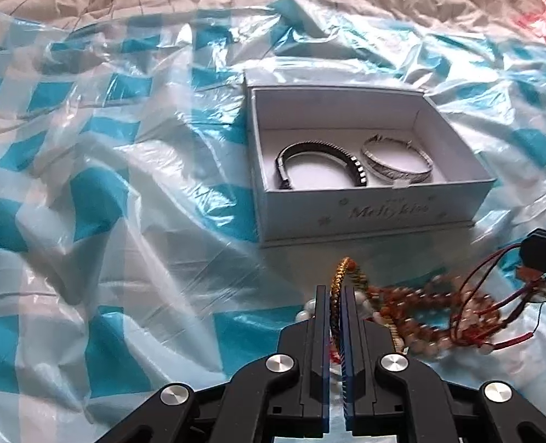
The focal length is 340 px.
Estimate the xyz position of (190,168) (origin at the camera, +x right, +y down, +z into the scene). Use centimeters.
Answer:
(-6.9, -4.3, 27.1)

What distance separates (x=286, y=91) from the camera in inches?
11.57

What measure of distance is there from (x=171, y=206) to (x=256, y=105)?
0.440 ft

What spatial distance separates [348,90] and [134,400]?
30.2 centimetres

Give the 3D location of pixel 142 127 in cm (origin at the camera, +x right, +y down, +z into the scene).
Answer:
(-13.1, -9.0, 30.6)

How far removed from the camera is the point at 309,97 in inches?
11.83

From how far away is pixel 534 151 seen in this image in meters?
0.276

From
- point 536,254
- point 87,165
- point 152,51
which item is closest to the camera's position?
point 536,254

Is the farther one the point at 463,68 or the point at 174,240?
the point at 463,68

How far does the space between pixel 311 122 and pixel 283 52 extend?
0.620 ft

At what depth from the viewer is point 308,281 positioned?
214 mm

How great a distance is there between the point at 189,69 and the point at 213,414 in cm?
41.2

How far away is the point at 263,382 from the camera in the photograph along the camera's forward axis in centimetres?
7.5

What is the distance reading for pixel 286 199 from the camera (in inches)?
8.08

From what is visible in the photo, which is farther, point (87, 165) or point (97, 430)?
point (87, 165)

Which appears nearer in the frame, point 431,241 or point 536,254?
point 536,254

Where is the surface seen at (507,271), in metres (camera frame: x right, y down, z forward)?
(0.189, 0.043, 0.226)

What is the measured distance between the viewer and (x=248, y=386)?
7.4cm

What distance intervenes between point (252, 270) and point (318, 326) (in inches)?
4.58

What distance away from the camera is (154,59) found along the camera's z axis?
406 millimetres

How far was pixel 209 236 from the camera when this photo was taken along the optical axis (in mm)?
215

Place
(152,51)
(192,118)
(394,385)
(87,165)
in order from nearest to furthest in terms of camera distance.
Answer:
(394,385) < (87,165) < (192,118) < (152,51)

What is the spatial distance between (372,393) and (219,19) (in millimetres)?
541
